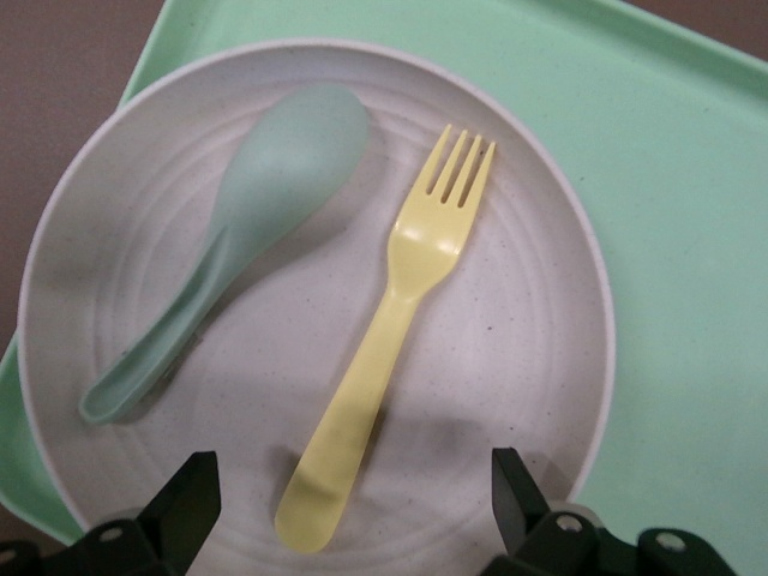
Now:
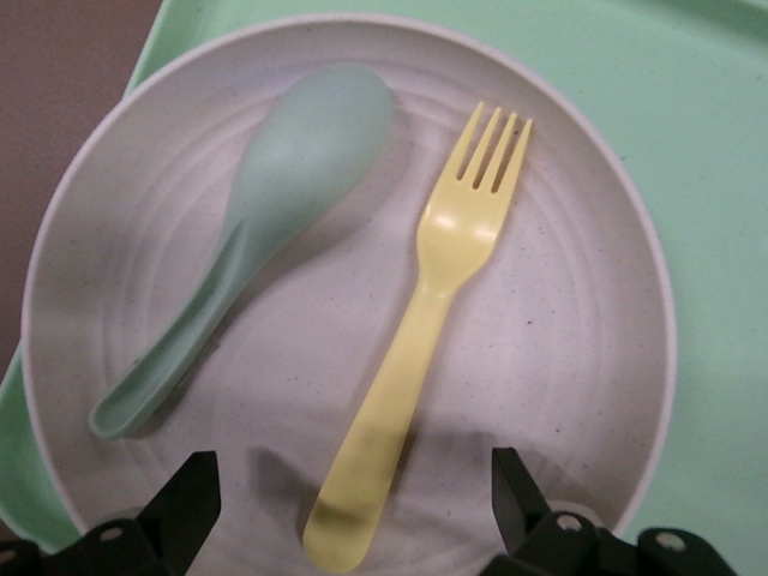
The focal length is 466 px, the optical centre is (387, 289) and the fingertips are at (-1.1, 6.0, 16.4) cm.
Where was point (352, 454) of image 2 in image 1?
[322, 446]
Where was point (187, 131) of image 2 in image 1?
[178, 140]
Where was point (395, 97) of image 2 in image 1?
[372, 115]
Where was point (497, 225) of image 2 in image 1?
[462, 237]
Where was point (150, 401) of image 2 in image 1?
[137, 390]
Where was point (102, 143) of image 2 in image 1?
[98, 149]
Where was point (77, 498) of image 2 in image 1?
[67, 479]
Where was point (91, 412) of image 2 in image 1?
[81, 398]
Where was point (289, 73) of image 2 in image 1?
[274, 90]
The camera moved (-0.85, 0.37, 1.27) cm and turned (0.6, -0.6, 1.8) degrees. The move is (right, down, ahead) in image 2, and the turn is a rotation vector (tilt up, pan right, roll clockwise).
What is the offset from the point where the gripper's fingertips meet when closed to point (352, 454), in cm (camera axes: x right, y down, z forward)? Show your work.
Same point in image 1: (322, 446)
Lens distortion: small
With the camera's turn undone = (322, 446) rotated by (-0.6, 0.6, -1.8) degrees = (332, 453)
Disparity in x = 332 - 352 = -20 px
Pixels from centre = 332 - 387 = -55 px
Depth = (focal length * move right - pixels from centre * move ahead) / disparity = (466 * (-0.85) - (-55) * 1.27) / (-20) = (-396.1 - (-69.85)) / (-20) = -326.25 / (-20) = 16.3 cm
Right of the camera = (x - centre x) * depth / focal length = (352 - 387) * 16.3 / 466 = -1.2 cm
Down from the camera = (y - centre y) * depth / focal length = (454 - 289) * 16.3 / 466 = 5.8 cm
Offset = (right, down, depth) - fingertips = (-1.2, 5.8, 16.3) - (-1.1, 6.0, 16.4) = (-0.1, -0.2, -0.1) cm
Is that point where the fingertips would close? yes
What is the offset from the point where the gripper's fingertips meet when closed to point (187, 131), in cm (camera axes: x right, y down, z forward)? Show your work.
Same point in image 1: (178, 140)
Lens distortion: small
With the camera's turn undone = (178, 140) rotated by (-0.6, 0.6, -1.8) degrees = (180, 153)
Disparity in y = 153 - 131 = 22 px
Pixels from centre = 153 - 289 = -136 px
Depth = (focal length * move down - pixels from centre * move ahead) / disparity = (466 * 0.37 - (-136) * 1.27) / 22 = (172.42 - (-172.72)) / 22 = 345.14 / 22 = 15.7 cm
Right of the camera = (x - centre x) * depth / focal length = (187 - 387) * 15.7 / 466 = -6.7 cm
Down from the camera = (y - centre y) * depth / focal length = (131 - 289) * 15.7 / 466 = -5.3 cm
Offset = (right, down, depth) - fingertips = (-6.7, -5.3, 15.7) - (-1.1, 6.0, 16.4) = (-5.6, -11.3, -0.7) cm
Is that point where the fingertips would close? no
